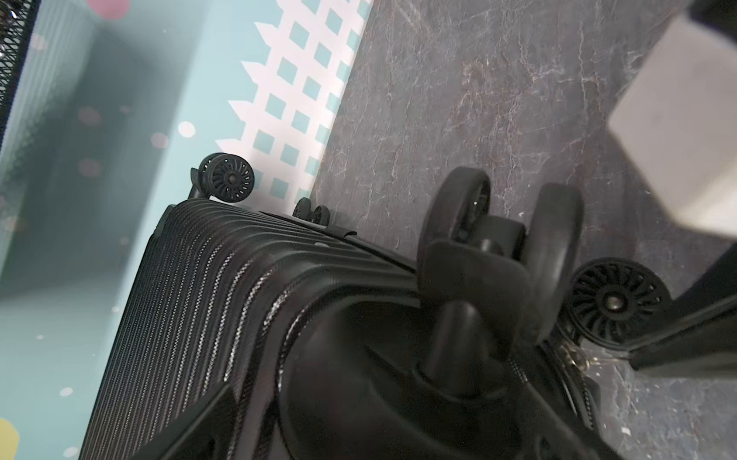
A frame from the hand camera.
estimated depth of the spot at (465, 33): 35.5 cm
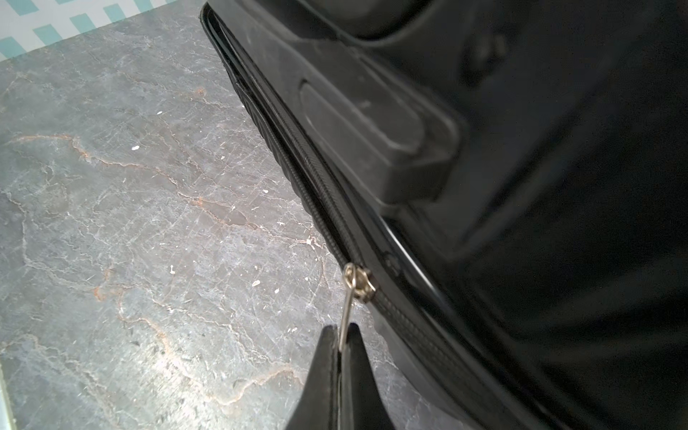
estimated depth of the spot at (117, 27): 45.1 cm
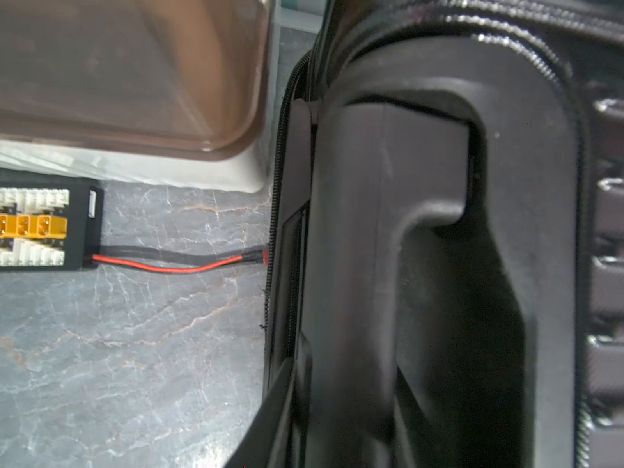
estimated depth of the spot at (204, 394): 24.3 cm
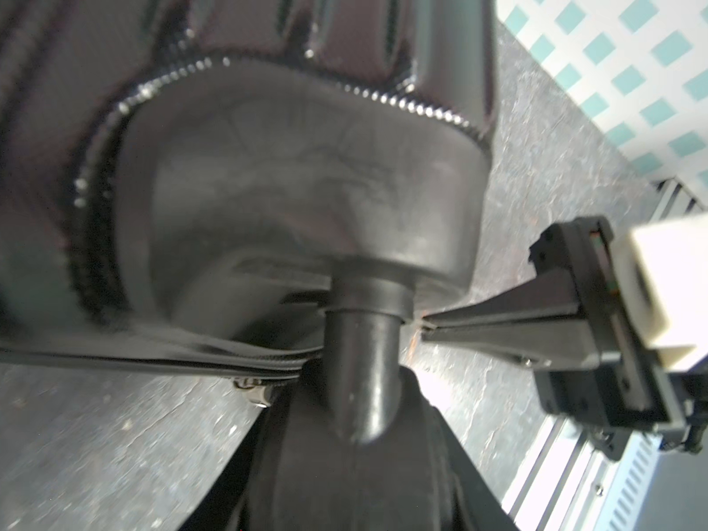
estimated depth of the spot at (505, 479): 29.3 cm
